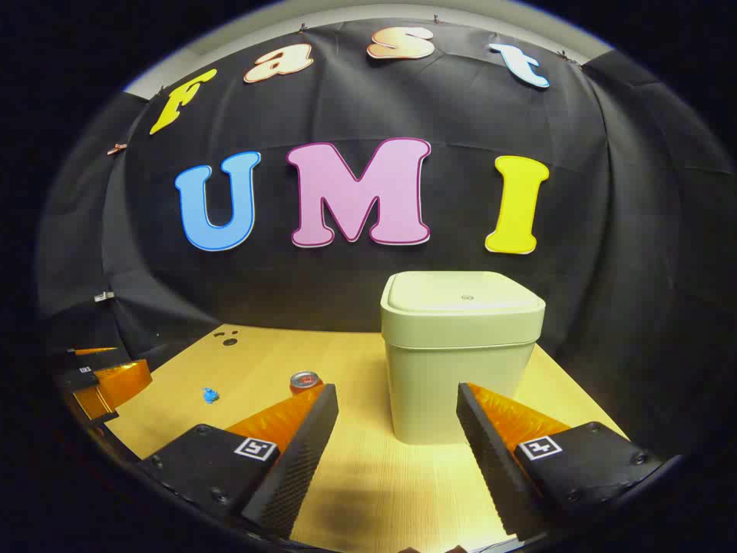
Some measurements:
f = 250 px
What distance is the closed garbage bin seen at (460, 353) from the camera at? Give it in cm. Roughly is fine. 24 cm
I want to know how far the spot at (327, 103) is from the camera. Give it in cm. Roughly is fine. 47 cm
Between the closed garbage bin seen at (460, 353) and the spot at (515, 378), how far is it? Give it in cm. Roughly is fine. 9 cm
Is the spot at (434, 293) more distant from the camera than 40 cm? No
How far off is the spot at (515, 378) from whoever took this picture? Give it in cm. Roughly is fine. 24 cm
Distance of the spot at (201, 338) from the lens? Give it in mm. 739 mm
